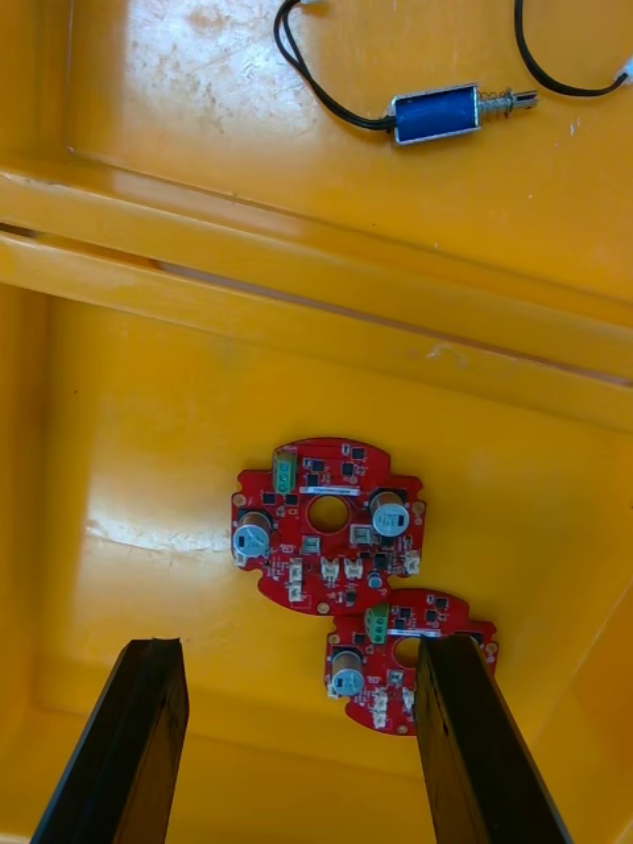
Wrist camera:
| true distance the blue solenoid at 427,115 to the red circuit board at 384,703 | 0.28 m |
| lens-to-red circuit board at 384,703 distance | 0.28 m |
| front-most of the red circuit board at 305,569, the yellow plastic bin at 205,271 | The yellow plastic bin |
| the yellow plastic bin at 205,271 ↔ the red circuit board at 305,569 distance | 0.16 m |
